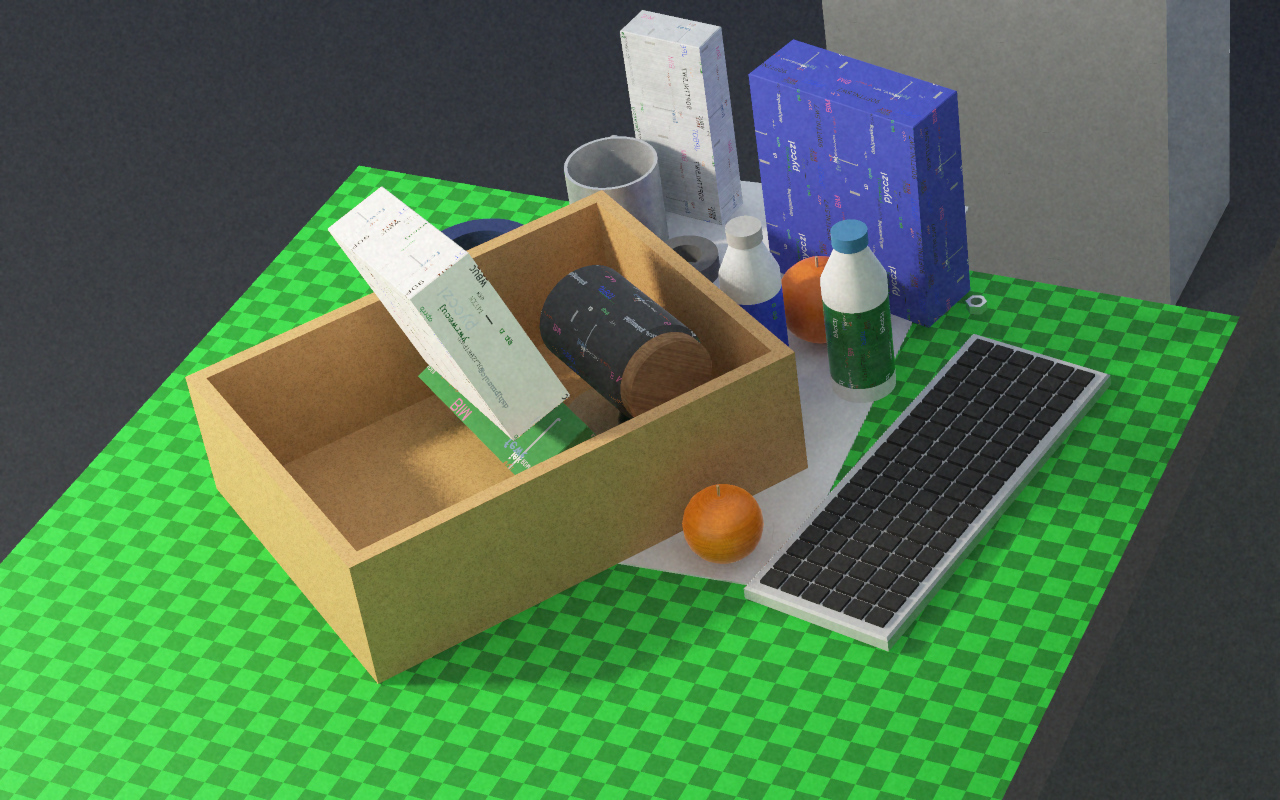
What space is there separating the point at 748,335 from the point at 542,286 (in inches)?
9.97

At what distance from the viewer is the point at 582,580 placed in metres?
2.28

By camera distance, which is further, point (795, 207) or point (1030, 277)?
point (1030, 277)

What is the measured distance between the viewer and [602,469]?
2.23 metres

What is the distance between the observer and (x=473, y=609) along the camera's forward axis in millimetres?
2233

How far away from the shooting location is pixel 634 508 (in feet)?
7.46

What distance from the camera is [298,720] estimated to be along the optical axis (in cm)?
220.0

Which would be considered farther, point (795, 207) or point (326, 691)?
point (795, 207)

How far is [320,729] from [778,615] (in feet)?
1.18

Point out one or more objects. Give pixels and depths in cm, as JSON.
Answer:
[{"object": "nut", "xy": [976, 304], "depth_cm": 250.0}, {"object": "jar", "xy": [621, 341], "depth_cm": 230.3}]

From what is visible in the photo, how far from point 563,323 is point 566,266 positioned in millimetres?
148

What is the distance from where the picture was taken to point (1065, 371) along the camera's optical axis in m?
2.39

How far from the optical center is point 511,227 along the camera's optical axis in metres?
2.64

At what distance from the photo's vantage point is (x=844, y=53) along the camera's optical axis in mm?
3859

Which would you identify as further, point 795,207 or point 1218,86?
point 1218,86

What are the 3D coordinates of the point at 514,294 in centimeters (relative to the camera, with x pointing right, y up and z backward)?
(-10.8, 9.1, -248.2)

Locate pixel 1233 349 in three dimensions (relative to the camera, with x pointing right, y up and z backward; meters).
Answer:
(0.420, 0.036, -2.040)

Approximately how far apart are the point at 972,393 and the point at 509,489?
1.392 feet
